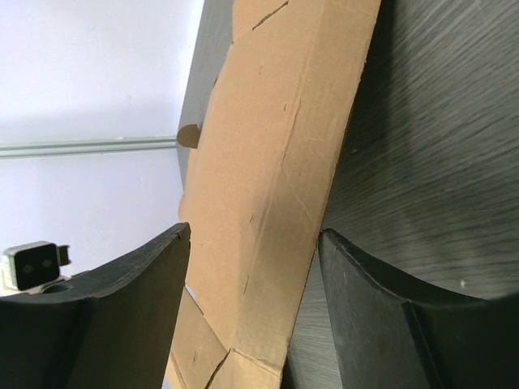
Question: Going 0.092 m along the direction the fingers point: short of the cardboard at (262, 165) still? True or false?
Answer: false

